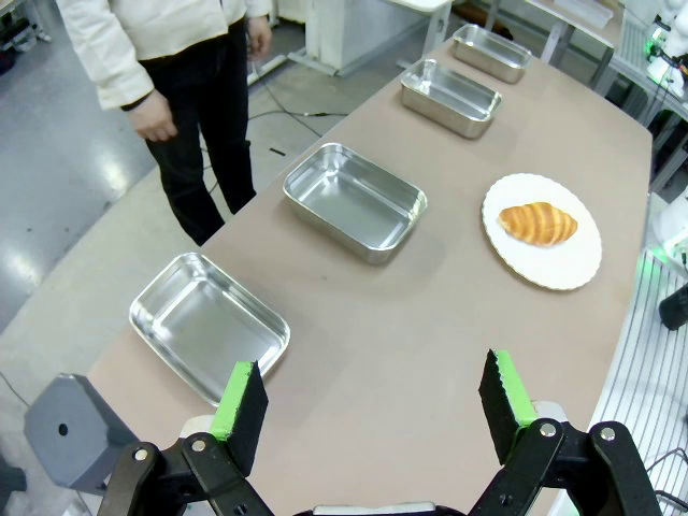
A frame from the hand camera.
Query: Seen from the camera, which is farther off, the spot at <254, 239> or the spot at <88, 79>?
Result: The spot at <88, 79>
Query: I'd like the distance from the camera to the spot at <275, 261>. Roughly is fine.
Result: 533 mm
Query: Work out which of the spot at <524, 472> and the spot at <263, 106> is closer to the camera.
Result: The spot at <524, 472>
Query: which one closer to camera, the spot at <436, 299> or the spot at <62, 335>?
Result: The spot at <436, 299>
